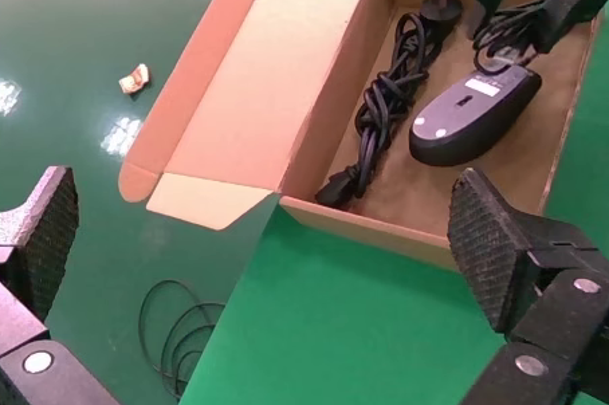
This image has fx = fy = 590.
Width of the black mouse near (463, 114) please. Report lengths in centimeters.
The black mouse near (463, 114): about 5.2 centimeters.

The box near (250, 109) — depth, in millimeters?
Around 544 millimeters.

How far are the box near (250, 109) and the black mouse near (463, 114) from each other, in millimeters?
That's roughly 195 millimeters.

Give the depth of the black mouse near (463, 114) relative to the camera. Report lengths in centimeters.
That's 42.0 centimeters.

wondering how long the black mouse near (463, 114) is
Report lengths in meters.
Best guess, 0.102 meters.

